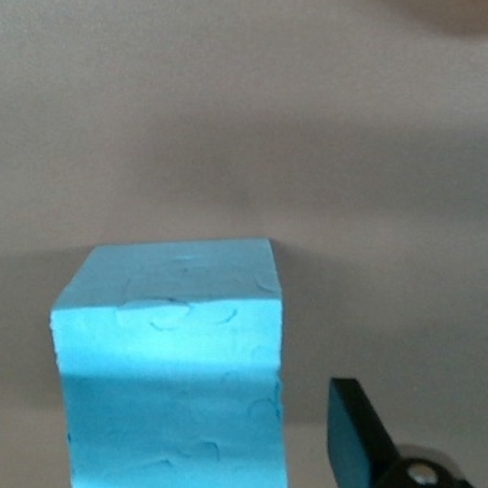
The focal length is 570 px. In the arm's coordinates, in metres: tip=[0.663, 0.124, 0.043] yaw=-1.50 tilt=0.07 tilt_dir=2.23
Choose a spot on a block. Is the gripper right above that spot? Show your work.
Block: pixel (165, 328)
Where the gripper would land: (166, 390)
Gap right in the image ≈ 0.002 m
Gap up in the image ≈ 0.024 m
Image right, in the arm's axes = (cos(yaw), sin(yaw)) = (cos(-1.50), sin(-1.50)) = (0.071, -0.997)
Image up, in the arm's axes = (-sin(yaw), cos(yaw)) = (0.997, 0.071)
Move = gap right × image right + gap up × image up = 0.002 × (0.071, -0.997) + 0.024 × (0.997, 0.071) = (0.024, 0.000) m
Goal = tip + move = (0.663, 0.124) + (0.024, 0.000) = (0.687, 0.124) m
Length of the move = √(0.024² + 0.000²) = 0.024 m
Lined up (within 0.02 m)? 0.024 ≥ 0.02, so no
